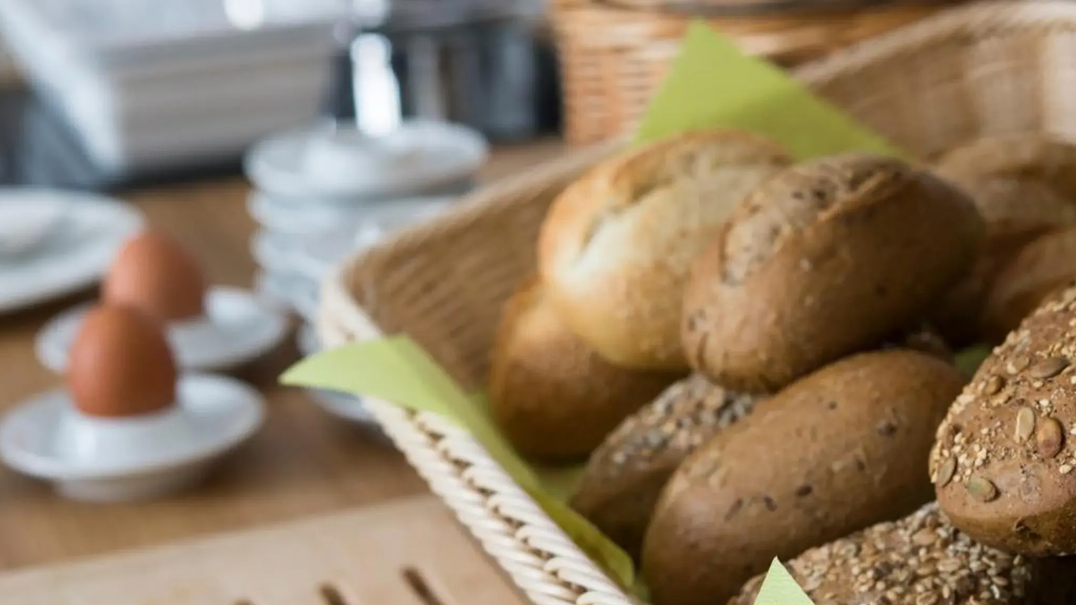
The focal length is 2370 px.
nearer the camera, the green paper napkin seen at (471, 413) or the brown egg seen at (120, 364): the green paper napkin
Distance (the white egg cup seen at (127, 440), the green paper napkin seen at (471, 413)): 20 cm
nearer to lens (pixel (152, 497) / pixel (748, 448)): pixel (748, 448)
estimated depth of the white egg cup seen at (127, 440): 96 cm
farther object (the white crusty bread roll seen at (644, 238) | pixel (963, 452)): the white crusty bread roll seen at (644, 238)
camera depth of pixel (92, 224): 122 cm
